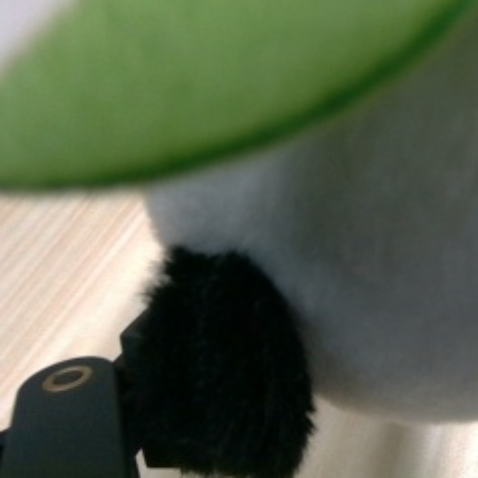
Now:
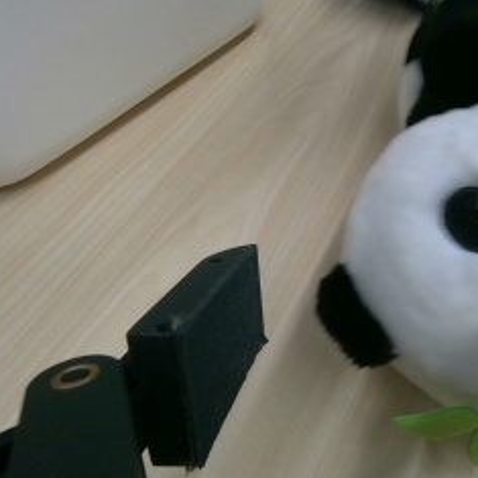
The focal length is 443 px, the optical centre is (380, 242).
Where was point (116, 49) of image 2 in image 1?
out of view
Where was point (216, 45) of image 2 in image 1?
out of view
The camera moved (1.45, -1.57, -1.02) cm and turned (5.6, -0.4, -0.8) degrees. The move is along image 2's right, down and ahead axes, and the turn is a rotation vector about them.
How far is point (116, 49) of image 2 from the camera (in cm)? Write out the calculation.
Same point in image 1: out of view, so can't triangulate
Estimated depth ≈ 24.5 cm
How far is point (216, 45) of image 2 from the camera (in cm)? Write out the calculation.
Same point in image 1: out of view, so can't triangulate
Estimated depth ≈ 31.1 cm
